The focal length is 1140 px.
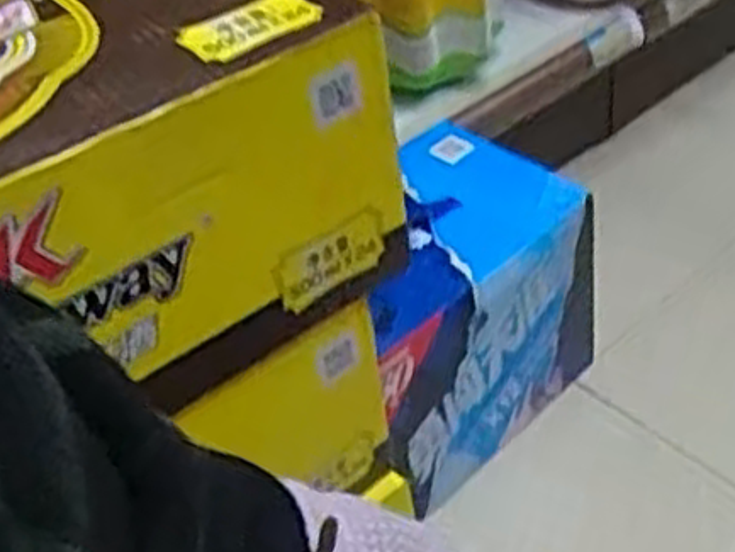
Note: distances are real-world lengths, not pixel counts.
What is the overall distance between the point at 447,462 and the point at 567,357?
0.590 feet

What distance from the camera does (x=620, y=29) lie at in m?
1.215

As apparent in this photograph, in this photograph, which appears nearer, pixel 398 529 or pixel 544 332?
pixel 398 529

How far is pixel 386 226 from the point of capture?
2.128 ft

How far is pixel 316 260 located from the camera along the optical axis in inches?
24.66

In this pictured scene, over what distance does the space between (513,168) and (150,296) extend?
468 mm

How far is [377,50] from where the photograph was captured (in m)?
0.566

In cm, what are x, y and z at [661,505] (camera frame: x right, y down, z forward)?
(24.9, 19.4, 95.4)

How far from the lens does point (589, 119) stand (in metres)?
1.405

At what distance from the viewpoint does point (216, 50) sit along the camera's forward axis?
55.8cm

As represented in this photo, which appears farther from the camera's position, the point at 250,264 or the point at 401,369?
the point at 401,369

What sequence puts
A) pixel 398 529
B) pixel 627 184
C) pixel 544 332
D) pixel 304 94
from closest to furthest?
1. pixel 398 529
2. pixel 304 94
3. pixel 544 332
4. pixel 627 184

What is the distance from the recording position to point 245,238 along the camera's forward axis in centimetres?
59.2

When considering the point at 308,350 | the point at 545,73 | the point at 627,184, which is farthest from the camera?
the point at 627,184

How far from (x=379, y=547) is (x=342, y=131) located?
0.760 feet

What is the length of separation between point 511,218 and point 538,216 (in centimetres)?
2.2

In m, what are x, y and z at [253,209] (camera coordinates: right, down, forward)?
(-0.057, -0.034, 0.585)

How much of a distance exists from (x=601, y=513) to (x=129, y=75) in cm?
57.0

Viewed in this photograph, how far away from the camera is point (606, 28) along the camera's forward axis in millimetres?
1222

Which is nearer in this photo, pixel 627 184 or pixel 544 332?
pixel 544 332

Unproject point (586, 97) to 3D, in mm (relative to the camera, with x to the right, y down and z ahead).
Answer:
(277, -226, 1409)

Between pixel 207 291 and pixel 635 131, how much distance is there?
0.927 metres

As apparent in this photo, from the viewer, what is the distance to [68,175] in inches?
19.97
